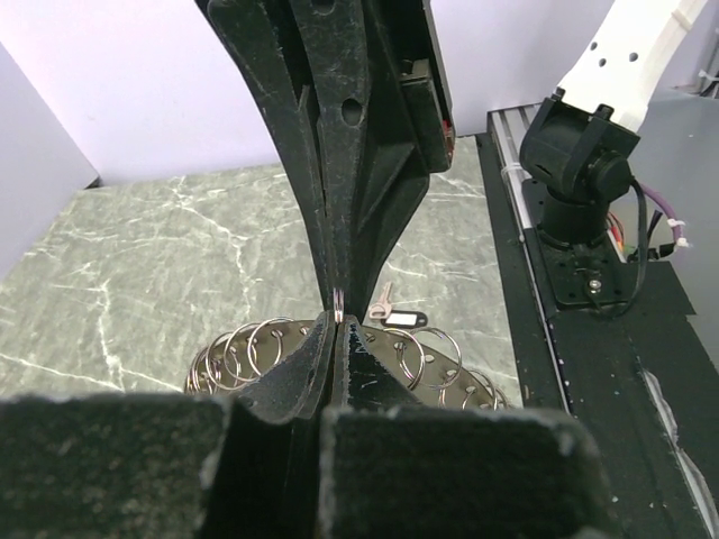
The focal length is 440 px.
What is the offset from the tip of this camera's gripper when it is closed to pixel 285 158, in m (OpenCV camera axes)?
(-0.020, -0.059, 0.009)

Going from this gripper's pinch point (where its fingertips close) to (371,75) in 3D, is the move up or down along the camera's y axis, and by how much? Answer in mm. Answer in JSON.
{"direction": "up", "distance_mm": 80}

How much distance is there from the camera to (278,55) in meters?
0.141

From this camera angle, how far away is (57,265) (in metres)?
0.645

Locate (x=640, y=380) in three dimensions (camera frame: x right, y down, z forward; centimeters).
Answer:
(23.1, 8.8, 35.5)

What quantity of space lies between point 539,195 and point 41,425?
551mm

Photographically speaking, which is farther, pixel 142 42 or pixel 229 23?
pixel 142 42

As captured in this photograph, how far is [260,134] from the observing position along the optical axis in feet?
2.423

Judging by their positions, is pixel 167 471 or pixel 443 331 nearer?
pixel 167 471

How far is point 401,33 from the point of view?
15.4cm

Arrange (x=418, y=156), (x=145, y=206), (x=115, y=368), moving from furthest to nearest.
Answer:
1. (x=145, y=206)
2. (x=115, y=368)
3. (x=418, y=156)

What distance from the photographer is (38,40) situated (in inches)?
25.68

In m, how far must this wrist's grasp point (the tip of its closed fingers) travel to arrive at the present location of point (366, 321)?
0.309

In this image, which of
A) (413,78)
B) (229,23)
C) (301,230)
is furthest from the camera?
(301,230)

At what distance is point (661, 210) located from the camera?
469 millimetres

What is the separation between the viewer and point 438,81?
17.2 centimetres

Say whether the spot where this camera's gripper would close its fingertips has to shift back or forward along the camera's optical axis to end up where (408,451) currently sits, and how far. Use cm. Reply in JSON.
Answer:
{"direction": "back", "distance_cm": 11.8}

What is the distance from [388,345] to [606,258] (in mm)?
364

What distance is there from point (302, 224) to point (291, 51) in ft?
1.483

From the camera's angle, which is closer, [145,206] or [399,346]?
[399,346]

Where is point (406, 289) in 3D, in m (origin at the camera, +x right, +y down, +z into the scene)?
(0.052, 0.018, 0.477)

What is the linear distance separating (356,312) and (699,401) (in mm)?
324

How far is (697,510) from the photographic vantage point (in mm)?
289

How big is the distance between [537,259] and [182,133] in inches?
24.01

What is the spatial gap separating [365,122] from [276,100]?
32 mm

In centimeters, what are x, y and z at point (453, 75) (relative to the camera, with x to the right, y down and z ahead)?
(14.2, -29.2, 65.1)

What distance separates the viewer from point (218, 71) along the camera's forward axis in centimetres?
66.4
